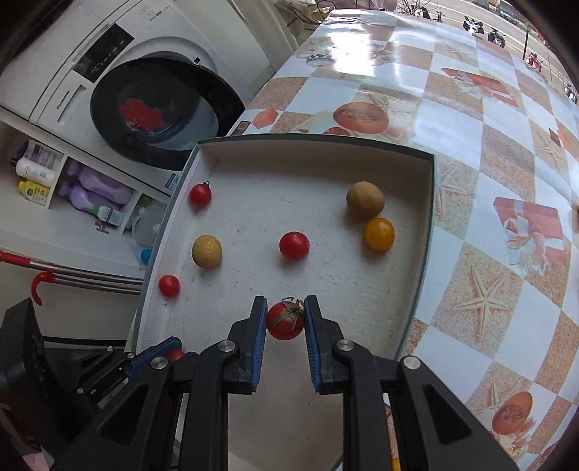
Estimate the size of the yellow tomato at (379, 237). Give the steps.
Real size ≈ 2.1 cm
Opposite edges: (379, 217), (379, 251)
Apparent size = 251 - 217 = 34 px
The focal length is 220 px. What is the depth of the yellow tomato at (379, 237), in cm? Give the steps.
Depth = focal length * real size / apparent size = 220 * 2.1 / 34 = 13.6 cm
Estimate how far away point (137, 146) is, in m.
0.580
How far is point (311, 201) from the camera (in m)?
0.167
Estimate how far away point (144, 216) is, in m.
0.780
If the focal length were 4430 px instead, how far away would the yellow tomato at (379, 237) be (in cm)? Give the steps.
Depth = focal length * real size / apparent size = 4430 * 2.1 / 34 = 273.6 cm
